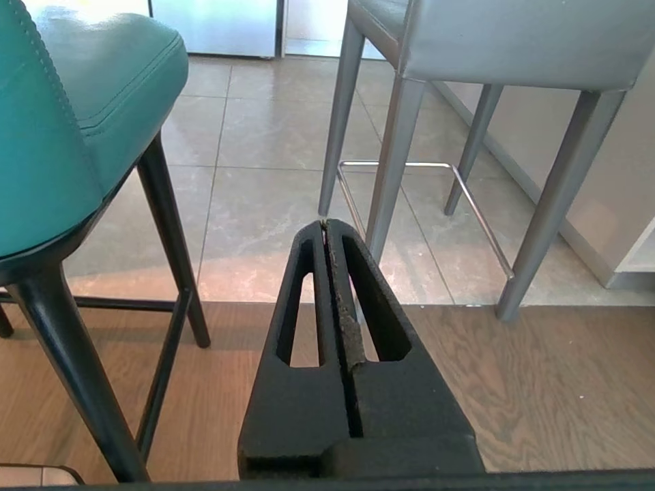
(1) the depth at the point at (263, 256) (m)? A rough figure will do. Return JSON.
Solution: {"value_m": 1.1}
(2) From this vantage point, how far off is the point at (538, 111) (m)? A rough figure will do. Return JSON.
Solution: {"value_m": 1.4}
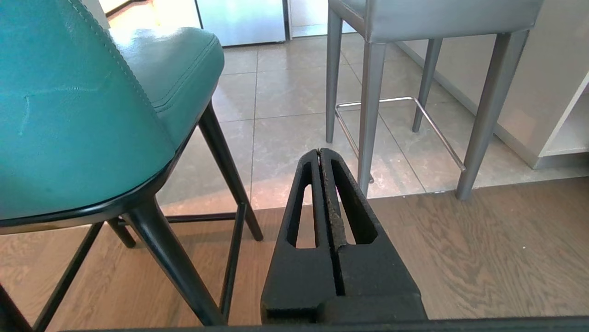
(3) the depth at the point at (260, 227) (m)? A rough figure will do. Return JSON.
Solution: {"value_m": 0.9}
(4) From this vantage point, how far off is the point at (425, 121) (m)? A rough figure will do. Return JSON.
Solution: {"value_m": 1.4}
